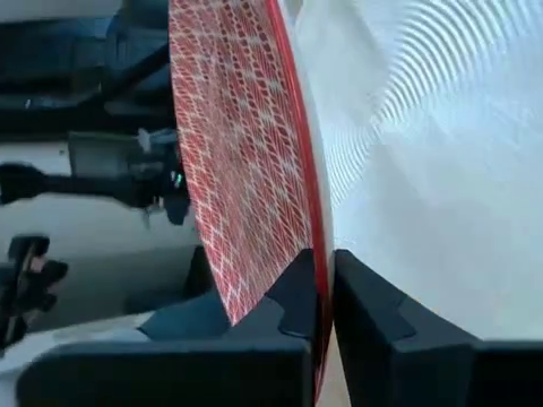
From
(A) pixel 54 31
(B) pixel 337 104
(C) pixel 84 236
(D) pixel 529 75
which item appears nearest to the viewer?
(D) pixel 529 75

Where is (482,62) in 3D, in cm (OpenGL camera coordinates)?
(12.8, 8.6, -21.4)

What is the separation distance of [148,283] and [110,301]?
1.182ft

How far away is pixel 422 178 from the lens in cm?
26.0

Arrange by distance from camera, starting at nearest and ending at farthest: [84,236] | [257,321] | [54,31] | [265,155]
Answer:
1. [257,321]
2. [265,155]
3. [54,31]
4. [84,236]

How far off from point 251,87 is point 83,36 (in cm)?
279.1

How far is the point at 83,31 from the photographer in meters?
2.439

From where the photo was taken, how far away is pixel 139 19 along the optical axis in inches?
56.19

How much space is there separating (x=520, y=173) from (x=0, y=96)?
2960 millimetres

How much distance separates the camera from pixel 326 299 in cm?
8.8

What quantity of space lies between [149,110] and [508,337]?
0.647 metres

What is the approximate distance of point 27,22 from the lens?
2.374 m

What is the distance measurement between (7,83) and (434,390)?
3.001 meters

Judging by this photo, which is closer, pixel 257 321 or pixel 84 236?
pixel 257 321

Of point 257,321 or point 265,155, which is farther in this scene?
point 265,155

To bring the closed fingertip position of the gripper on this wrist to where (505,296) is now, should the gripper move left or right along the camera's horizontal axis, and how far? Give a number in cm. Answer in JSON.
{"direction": "right", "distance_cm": 12.1}

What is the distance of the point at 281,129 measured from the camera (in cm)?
13.5

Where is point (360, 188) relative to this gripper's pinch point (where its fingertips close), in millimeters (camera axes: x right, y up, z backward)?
(62, 33, -216)

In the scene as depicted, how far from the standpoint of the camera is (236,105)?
0.162 metres

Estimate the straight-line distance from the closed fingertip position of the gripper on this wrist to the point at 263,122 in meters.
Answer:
0.067

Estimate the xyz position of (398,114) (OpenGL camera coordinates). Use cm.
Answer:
(9.8, 6.8, -27.7)

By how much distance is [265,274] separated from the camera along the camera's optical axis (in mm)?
168

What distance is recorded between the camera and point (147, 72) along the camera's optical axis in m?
0.652

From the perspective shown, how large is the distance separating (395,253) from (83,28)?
2.770 metres

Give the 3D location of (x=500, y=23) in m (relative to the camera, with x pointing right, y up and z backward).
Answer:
(0.132, 0.104, -0.203)

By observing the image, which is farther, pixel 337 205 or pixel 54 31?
pixel 54 31

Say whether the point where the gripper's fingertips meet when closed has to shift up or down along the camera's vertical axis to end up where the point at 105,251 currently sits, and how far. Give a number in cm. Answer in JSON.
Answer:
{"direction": "down", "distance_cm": 37.1}
